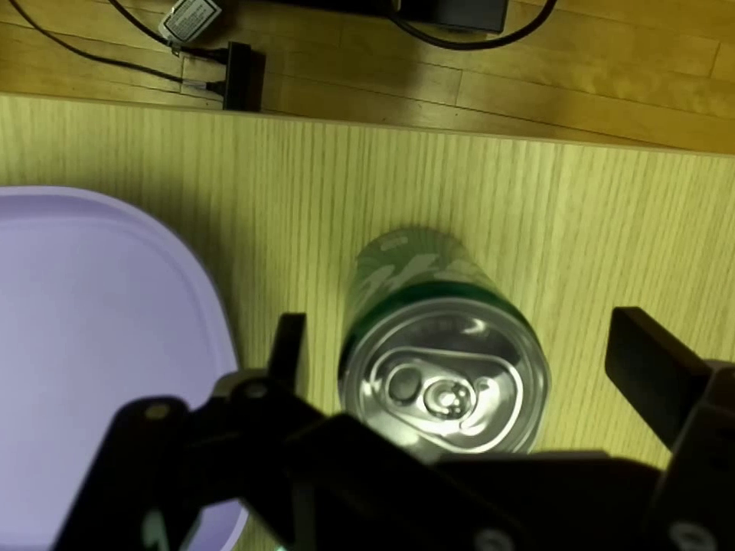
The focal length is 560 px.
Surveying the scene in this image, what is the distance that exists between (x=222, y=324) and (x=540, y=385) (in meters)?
0.13

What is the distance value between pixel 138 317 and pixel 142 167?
0.06 m

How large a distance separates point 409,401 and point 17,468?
21.0 centimetres

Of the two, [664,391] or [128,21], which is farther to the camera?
[128,21]

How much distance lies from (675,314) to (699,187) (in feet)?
0.18

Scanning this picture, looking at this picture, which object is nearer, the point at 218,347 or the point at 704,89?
the point at 218,347

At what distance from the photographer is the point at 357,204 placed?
23.3 cm

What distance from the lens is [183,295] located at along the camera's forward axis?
239 mm

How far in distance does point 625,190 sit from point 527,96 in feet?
2.49

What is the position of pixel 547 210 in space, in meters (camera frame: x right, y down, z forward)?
(0.074, -0.027, 0.235)

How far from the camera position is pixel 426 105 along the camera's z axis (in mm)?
929

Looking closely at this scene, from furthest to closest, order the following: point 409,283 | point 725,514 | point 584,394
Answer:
1. point 584,394
2. point 409,283
3. point 725,514

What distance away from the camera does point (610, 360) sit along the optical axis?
0.16 meters

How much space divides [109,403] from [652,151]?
0.26m

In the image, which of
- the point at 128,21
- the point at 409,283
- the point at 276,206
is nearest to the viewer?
the point at 409,283

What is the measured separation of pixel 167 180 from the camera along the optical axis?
0.23 meters

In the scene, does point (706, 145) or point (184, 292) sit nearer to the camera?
point (184, 292)

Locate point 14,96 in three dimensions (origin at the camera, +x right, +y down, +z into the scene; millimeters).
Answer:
(-140, -71, 220)

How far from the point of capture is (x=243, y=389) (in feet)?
0.38

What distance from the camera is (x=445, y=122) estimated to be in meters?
0.94

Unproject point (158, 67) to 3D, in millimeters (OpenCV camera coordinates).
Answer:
(-351, -349, 933)

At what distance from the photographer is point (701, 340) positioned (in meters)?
0.25

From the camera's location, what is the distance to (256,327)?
0.24 m
